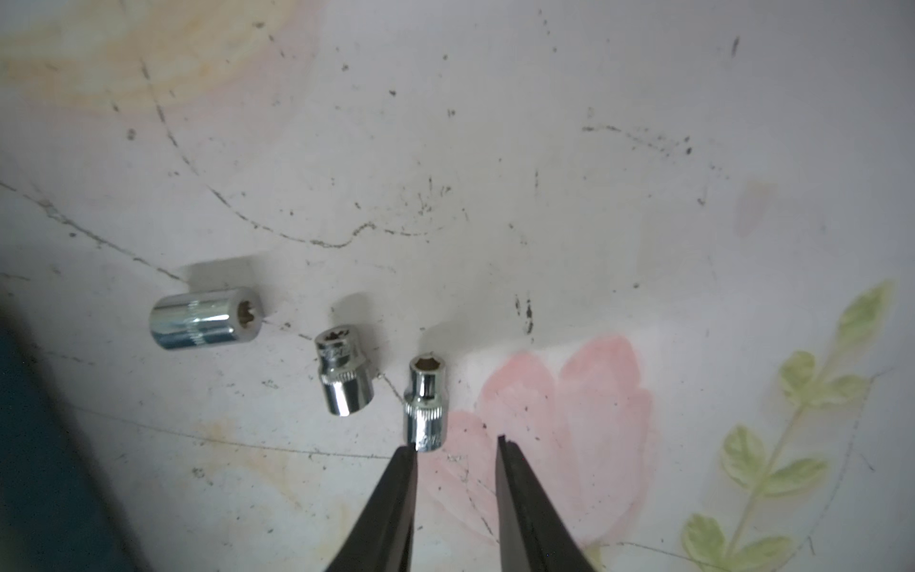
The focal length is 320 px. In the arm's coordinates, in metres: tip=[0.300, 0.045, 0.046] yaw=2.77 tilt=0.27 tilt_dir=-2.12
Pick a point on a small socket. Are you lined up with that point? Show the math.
Small socket: at (348, 390)
Where the gripper would land: (451, 416)
Gap right in the image ≈ -0.036 m
Gap up in the image ≈ 0.012 m
Image right, in the arm's axes = (cos(yaw), sin(yaw)) = (cos(2.77), sin(2.77)) = (-0.932, 0.363)
Image up, in the arm's axes = (-sin(yaw), cos(yaw)) = (-0.363, -0.932)
Move = gap right × image right + gap up × image up = -0.036 × (-0.932, 0.363) + 0.012 × (-0.363, -0.932) = (0.029, -0.024) m
Target = tip + move = (0.300, 0.045) + (0.029, -0.024) = (0.329, 0.021) m
Distance to move = √(0.029² + (-0.024)²) = 0.038 m
Lined up (within 0.02 m)? 0.038 ≥ 0.02, so no
